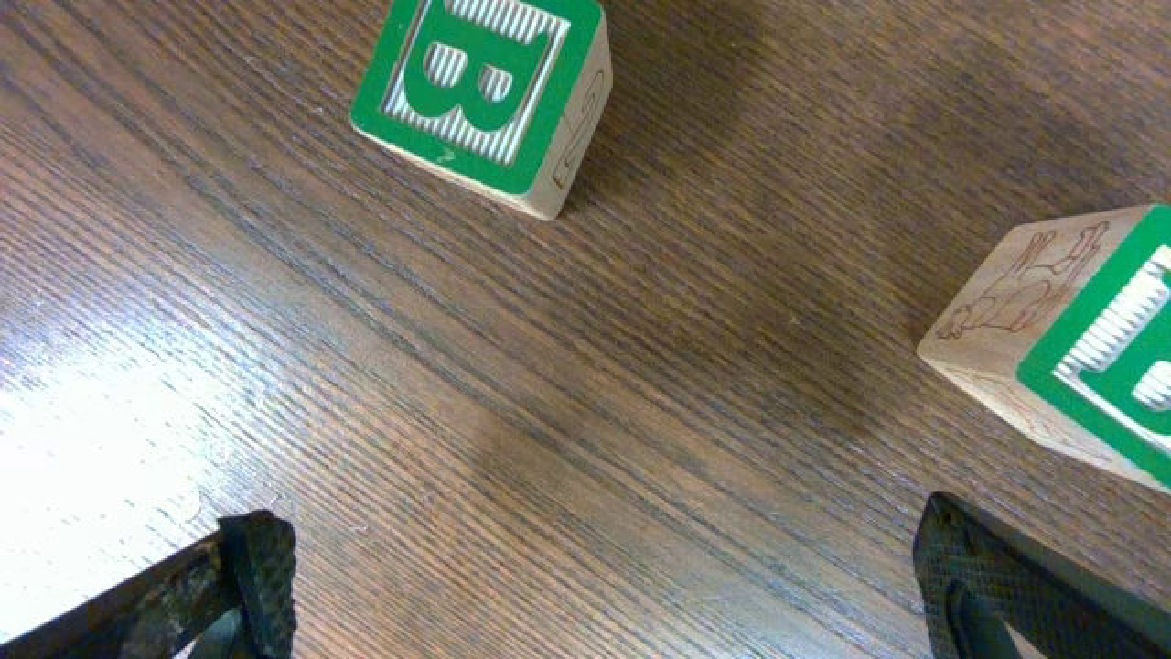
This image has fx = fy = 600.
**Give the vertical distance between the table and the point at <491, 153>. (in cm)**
3.0

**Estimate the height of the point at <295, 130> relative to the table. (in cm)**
0.0

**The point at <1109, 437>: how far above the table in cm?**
3.7

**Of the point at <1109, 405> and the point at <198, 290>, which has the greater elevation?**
point at <1109, 405>

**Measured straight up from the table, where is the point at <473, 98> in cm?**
3.0

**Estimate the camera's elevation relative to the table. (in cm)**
12.1

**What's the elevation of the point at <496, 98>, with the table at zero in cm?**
2.9

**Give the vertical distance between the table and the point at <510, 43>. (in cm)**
2.9

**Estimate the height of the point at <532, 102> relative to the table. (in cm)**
2.9

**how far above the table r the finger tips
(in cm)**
2.8

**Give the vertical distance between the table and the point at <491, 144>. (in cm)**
3.0

